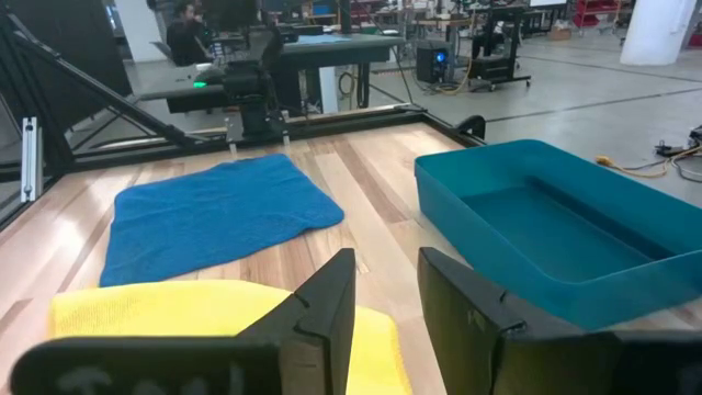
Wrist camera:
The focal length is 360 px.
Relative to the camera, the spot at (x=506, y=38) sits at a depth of four hundred fifty-four centimetres.
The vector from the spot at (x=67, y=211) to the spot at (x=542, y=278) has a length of sixty-two centimetres.
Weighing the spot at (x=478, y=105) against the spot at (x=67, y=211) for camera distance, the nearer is the spot at (x=67, y=211).
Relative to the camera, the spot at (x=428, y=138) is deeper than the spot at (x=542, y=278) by forty-six centimetres.
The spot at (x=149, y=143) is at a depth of seventy-four centimetres.
